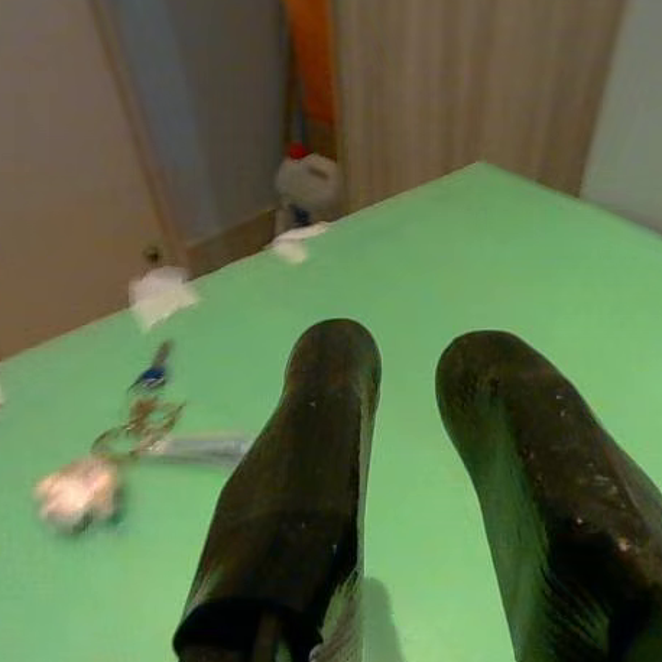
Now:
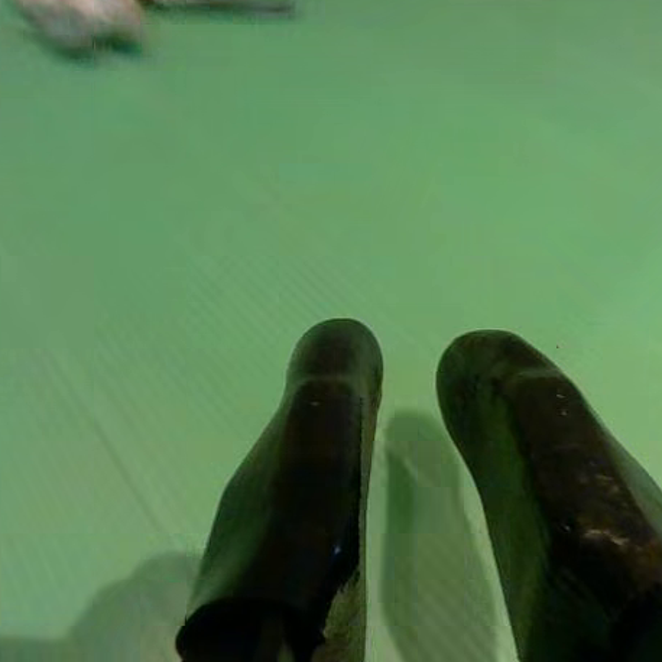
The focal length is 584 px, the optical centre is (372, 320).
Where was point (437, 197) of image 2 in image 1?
out of view
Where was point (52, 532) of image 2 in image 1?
out of view
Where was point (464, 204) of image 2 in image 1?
out of view
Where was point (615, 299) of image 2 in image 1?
out of view
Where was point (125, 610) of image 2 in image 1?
out of view
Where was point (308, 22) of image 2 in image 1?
hidden
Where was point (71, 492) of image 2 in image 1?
out of view
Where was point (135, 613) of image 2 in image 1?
out of view
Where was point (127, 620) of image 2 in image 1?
out of view
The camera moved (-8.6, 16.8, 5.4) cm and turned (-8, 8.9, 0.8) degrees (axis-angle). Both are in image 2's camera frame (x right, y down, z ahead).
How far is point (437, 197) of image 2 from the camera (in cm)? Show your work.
Match in image 1: out of view, so can't triangulate
Depth ≈ 19.1 cm
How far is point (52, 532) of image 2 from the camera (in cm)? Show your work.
Match in image 1: out of view, so can't triangulate
Depth ≈ 11.3 cm
